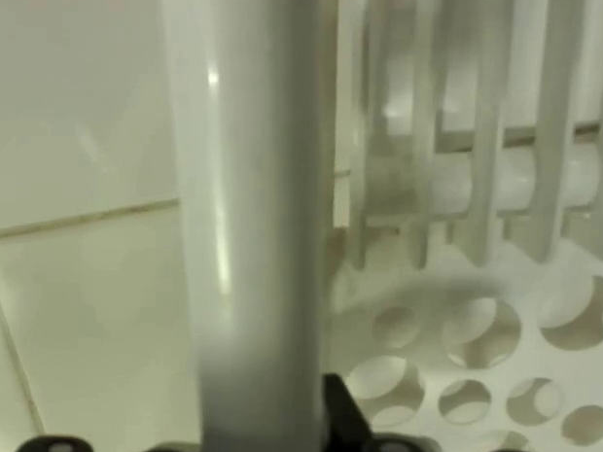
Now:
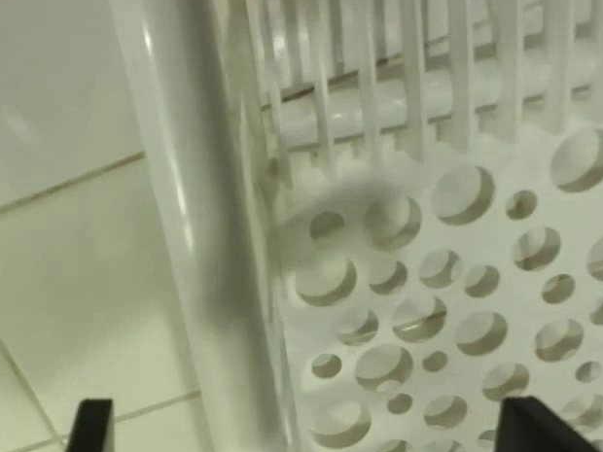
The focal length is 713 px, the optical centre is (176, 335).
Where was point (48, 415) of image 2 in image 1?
out of view
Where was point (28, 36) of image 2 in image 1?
[137, 19]
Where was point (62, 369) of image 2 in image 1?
[89, 426]
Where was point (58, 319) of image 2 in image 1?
[97, 366]
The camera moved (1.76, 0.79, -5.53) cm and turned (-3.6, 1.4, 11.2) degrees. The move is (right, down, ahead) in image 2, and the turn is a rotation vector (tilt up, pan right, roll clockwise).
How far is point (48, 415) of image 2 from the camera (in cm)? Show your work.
Same point in image 1: out of view, so can't triangulate
Depth by eye ≈ 33.1 cm
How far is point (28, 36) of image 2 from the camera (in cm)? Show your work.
Same point in image 1: (137, 19)
Lens distortion: small
With the camera's turn undone = (137, 19) rotated by (3.6, -1.4, -11.2) degrees = (51, -21)
Parallax in y = -21 - 36 = -57 px
Pixels from centre = -21 - 335 = -356 px
Depth = (focal length × move down - pixels from centre × move ahead) / parallax = (713 × 0.79 - (-356) × (-5.53)) / (-57) = (563.27 - 1968.68) / (-57) = -1405.41 / (-57) = 24.7 cm
